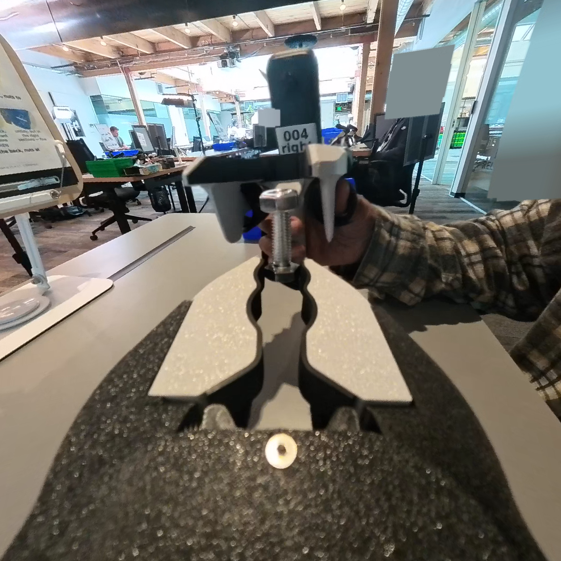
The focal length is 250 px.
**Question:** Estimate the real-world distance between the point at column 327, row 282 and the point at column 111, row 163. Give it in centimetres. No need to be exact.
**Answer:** About 257 centimetres

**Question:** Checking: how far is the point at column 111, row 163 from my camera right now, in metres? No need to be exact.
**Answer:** About 2.05 metres

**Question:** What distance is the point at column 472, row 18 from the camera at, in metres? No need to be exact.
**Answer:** About 3.45 metres

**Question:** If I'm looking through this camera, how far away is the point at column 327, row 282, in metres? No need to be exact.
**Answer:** About 0.11 metres

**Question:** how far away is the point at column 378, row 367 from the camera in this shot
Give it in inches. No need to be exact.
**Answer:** About 3 inches

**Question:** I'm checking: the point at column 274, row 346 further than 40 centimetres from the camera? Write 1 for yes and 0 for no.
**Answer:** 0

